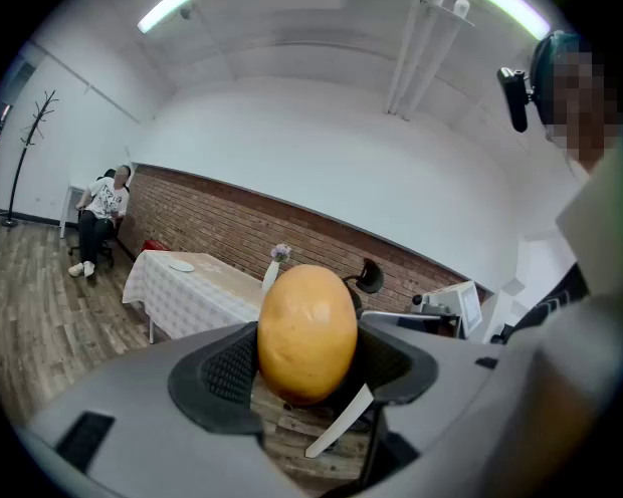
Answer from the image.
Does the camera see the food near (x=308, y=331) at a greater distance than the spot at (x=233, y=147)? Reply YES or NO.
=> NO
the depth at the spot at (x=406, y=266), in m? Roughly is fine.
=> 1.28
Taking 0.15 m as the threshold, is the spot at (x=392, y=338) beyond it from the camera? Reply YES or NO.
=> NO
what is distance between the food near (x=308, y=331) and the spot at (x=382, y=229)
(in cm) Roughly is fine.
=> 126
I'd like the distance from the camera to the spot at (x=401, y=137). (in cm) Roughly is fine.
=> 120
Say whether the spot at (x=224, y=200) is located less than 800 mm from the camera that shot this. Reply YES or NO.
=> NO
